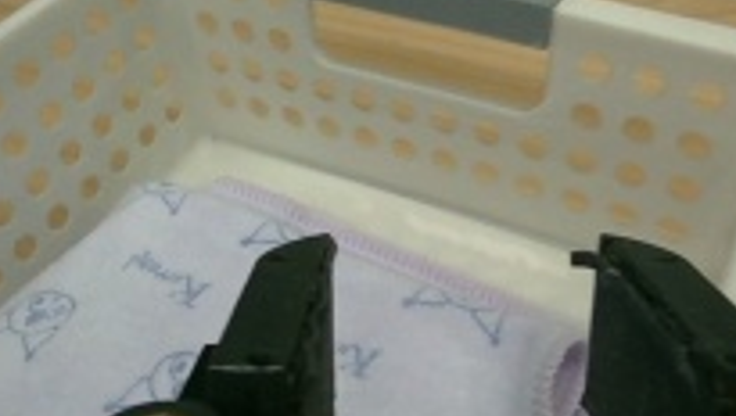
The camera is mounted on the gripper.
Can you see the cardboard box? nope
What margin of depth does the surface at column 443, row 105 have over the folded lilac cloth at column 84, row 360? No need to be exact. Answer in a sentence. It's 4 cm farther away.
Could you work out the distance between the surface at column 569, row 403 and the surface at column 665, row 270? No need to be exact. Answer in a sentence. The distance is about 10 cm.
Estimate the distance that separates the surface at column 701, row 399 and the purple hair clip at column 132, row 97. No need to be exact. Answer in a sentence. The camera can't see the purple hair clip from here.
Find the distance between the surface at column 436, row 353 and the surface at column 529, row 403. No need to be exact. Answer in a sentence. That's roughly 3 cm.
